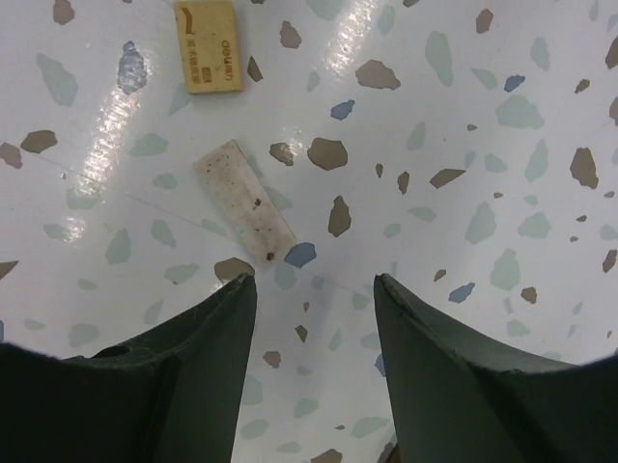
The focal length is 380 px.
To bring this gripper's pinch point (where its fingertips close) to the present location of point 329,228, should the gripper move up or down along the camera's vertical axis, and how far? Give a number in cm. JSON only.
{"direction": "up", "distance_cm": 2.2}

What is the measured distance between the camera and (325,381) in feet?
0.679

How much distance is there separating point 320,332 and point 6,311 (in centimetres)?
14.6

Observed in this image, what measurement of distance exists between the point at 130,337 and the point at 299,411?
0.098 m

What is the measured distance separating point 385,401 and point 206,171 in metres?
0.160

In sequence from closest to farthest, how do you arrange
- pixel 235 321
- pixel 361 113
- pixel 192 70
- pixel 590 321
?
1. pixel 235 321
2. pixel 192 70
3. pixel 361 113
4. pixel 590 321

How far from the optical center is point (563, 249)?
210mm

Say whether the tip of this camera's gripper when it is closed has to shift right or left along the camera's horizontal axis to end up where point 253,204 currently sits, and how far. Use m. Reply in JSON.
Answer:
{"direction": "left", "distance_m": 0.026}

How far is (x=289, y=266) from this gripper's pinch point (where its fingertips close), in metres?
0.039

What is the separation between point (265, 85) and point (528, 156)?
13.6 centimetres

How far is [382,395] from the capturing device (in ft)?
0.708

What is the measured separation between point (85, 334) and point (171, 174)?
88mm

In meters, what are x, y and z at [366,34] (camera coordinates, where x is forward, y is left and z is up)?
(0.164, -0.022, 0.089)

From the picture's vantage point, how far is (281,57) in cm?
16.1

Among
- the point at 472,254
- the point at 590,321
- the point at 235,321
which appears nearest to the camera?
the point at 235,321

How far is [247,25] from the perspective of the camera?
6.14 inches

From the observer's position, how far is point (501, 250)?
0.204 m

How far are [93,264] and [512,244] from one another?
21.0cm

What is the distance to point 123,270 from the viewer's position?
0.569 feet

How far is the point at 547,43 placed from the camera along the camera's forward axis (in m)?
0.178

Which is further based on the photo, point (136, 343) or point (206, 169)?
point (206, 169)

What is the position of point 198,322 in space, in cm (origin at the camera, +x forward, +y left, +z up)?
(9.5, 2.9, -2.1)

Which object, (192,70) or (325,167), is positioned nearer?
(192,70)

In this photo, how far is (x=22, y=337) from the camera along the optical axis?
6.83 inches

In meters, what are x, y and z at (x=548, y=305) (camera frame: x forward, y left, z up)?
(0.218, -0.135, -0.039)

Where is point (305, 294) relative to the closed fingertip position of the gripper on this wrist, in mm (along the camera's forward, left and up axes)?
(42, 4, -11)

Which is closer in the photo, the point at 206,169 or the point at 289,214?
the point at 206,169
